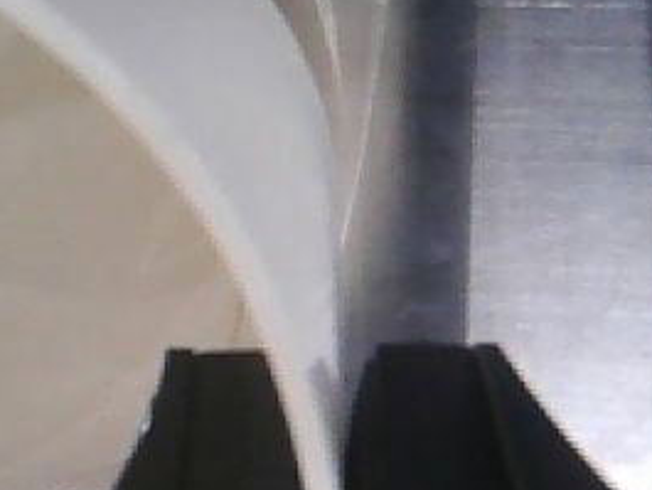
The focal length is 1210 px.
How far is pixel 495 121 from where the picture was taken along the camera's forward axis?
20.3 centimetres

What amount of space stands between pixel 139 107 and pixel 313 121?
0.107 m

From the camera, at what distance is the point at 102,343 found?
7.63 inches

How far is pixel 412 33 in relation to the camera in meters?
0.200

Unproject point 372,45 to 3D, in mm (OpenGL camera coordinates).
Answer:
(8, 33, -201)

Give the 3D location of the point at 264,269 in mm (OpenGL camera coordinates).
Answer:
(-4, -2, -79)

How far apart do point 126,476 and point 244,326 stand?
9.7cm

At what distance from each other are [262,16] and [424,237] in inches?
2.02

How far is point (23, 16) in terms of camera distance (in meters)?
0.073

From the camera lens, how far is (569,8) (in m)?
0.196

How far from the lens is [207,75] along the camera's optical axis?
95 mm

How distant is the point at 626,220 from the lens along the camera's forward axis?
0.206m

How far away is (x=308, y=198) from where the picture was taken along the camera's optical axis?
0.111 meters

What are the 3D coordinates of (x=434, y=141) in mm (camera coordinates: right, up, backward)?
(18, 18, -205)

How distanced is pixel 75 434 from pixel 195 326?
0.089ft

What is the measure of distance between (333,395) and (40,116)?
11.4 cm

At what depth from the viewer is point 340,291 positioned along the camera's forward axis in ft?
0.705
